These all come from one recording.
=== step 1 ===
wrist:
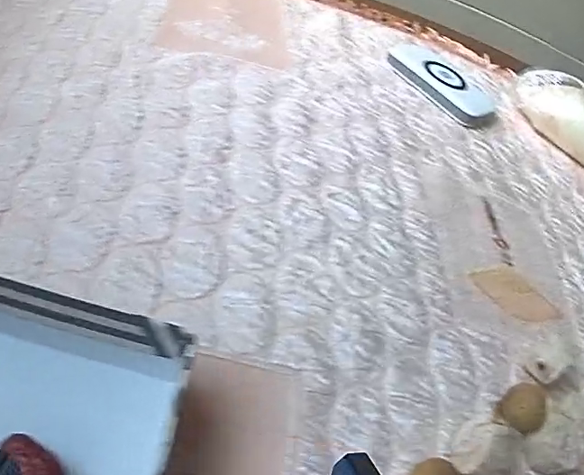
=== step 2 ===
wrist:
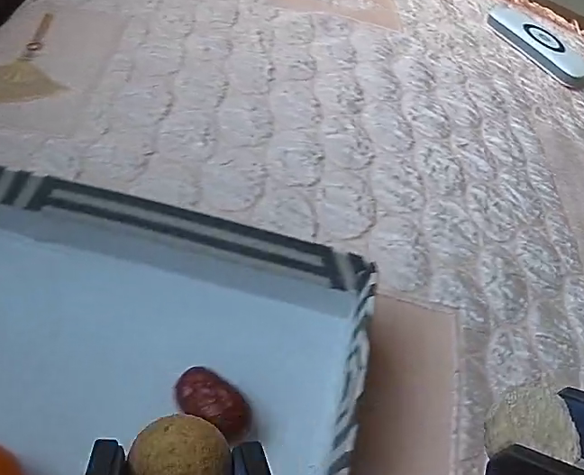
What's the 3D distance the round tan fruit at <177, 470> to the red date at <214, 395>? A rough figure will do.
~72 millimetres
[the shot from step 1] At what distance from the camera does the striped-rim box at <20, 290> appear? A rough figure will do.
~183 millimetres
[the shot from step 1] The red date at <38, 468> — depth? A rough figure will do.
~158 millimetres
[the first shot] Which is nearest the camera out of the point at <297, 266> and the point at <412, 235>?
the point at <297, 266>
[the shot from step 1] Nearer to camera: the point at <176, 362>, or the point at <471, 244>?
the point at <176, 362>
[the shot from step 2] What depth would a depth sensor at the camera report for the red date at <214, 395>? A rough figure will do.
~174 millimetres
